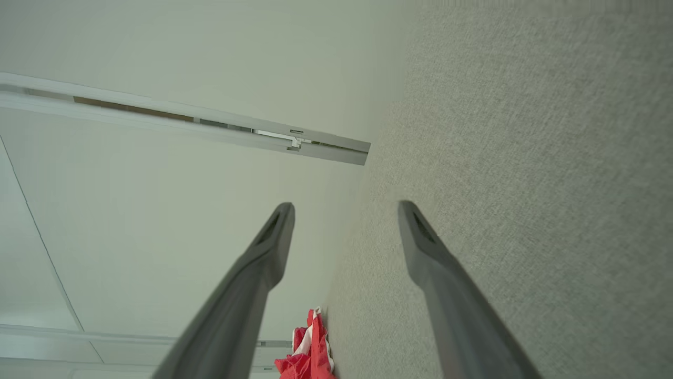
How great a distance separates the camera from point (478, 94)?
0.20 m

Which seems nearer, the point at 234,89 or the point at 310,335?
the point at 310,335

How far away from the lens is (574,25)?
0.14 meters

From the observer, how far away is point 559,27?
14.3cm

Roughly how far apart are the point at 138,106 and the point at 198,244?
471 millimetres

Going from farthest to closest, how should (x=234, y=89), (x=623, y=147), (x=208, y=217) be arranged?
(x=208, y=217)
(x=234, y=89)
(x=623, y=147)

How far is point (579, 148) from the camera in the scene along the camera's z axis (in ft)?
0.42

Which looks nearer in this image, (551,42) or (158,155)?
(551,42)

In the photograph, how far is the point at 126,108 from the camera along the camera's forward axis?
2.091 ft

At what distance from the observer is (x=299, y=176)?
0.81m

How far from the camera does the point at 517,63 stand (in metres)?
0.17

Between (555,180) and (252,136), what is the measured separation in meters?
0.70

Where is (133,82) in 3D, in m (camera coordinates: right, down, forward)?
(-0.501, -0.264, 0.626)

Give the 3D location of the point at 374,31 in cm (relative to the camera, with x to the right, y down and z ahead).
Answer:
(9.6, -38.5, 62.9)

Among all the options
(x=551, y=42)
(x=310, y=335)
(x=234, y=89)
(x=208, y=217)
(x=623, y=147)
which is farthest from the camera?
(x=208, y=217)

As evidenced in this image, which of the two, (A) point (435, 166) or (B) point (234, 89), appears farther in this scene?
(B) point (234, 89)

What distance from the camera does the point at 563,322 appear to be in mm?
125

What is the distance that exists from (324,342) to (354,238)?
0.729 ft

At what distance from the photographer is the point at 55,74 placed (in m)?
0.59

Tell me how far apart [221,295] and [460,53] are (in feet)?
0.85

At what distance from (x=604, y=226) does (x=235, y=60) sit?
0.72 meters

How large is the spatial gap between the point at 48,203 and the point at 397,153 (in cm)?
104.3

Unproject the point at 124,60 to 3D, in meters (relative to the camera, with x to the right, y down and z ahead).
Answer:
(-0.505, -0.308, 0.599)
